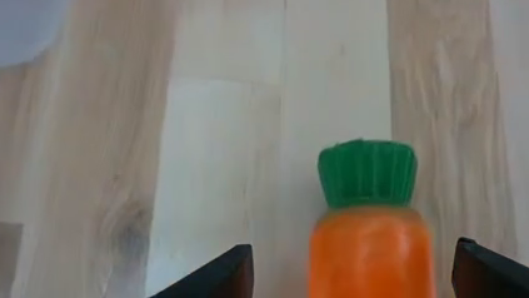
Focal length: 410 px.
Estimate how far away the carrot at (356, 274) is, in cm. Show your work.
Real size ~ 3.5 cm
Edges: (308, 274), (432, 274)
Apparent size = 432 - 308 = 124 px
Distance from the camera = focal length * real size / apparent size = 410 * 3.5 / 124 = 11.6 cm
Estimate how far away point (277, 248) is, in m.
0.146
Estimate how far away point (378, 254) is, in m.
0.111
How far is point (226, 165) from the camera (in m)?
0.152
